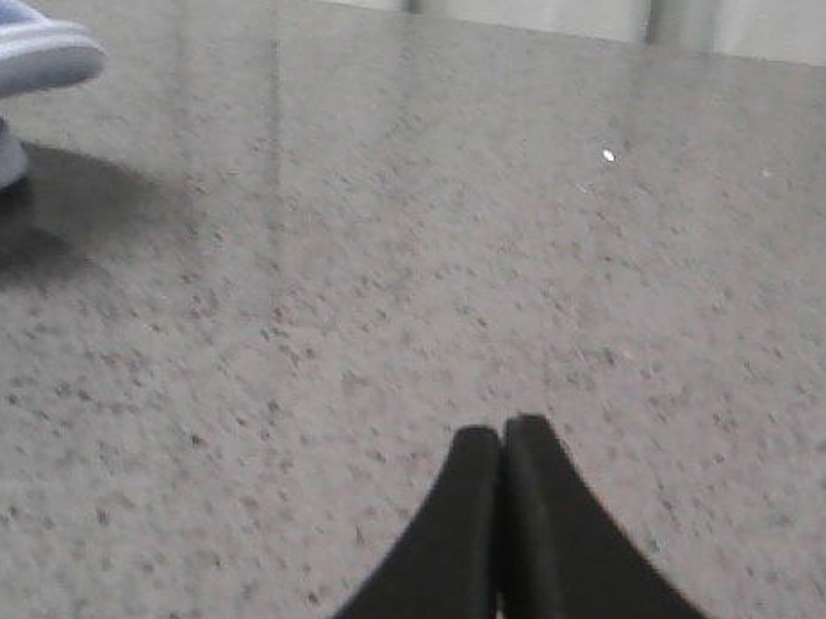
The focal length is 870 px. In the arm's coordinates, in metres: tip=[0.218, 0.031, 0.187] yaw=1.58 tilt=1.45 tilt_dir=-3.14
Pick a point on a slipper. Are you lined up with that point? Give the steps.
Slipper: pixel (24, 52)
Where the gripper would land if lowered vertically: below the picture
Offset right in the picture ≈ -0.137 m
Offset up in the picture ≈ 0.161 m
Picture right, in the arm's axes = (cos(yaw), sin(yaw)) = (cos(1.58), sin(1.58)) = (-0.009, 1.000)
Picture up, in the arm's axes = (-sin(yaw), cos(yaw)) = (-1.000, -0.009)
Move = offset right × picture right + offset up × picture up = -0.137 × (-0.009, 1.000) + 0.161 × (-1.000, -0.009) = (-0.160, -0.138) m
New position = tip + move = (0.218, 0.031) + (-0.160, -0.138) = (0.058, -0.107) m
Distance to move = √((-0.160)² + (-0.138)²) = 0.211 m
Lined up (within 0.02 m)? 0.211 ≥ 0.02, so no
